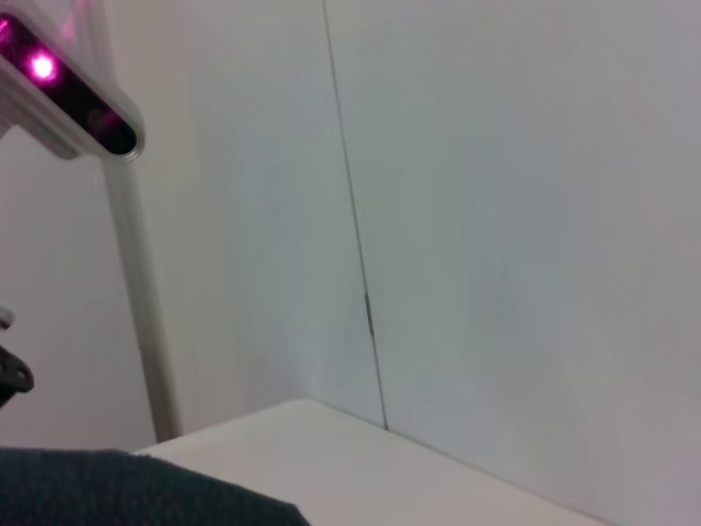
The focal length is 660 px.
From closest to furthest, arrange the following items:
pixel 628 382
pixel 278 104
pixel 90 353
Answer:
pixel 628 382 → pixel 278 104 → pixel 90 353

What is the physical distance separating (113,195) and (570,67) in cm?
116.7

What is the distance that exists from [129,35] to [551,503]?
3.200ft

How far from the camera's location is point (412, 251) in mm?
609

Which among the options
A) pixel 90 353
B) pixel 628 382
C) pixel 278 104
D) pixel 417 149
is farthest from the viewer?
pixel 90 353

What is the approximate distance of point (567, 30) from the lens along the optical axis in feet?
1.413

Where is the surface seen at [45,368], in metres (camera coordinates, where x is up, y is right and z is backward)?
(-0.218, -0.659, -1.412)

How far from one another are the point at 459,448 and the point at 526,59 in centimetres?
34.4

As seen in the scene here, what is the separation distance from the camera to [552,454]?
1.691 feet

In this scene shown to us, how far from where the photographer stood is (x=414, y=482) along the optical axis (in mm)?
589

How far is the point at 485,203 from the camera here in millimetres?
521

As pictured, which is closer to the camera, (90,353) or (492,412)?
(492,412)

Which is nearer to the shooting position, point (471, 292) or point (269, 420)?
point (471, 292)

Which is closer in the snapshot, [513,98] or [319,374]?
[513,98]

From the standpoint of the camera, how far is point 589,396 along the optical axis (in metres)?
0.475

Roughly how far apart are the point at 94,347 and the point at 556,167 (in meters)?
1.235

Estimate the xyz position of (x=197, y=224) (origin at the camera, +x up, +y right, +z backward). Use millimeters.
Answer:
(65, -253, -1047)

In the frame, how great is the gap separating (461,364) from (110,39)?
95.5 centimetres

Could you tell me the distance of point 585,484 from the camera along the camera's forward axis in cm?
49.3

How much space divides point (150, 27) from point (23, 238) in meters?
0.589

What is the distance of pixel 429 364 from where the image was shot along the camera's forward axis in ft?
2.042

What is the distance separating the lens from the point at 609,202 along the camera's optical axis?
1.419ft

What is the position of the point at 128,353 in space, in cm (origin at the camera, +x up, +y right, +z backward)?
(-19.4, -50.6, -147.0)
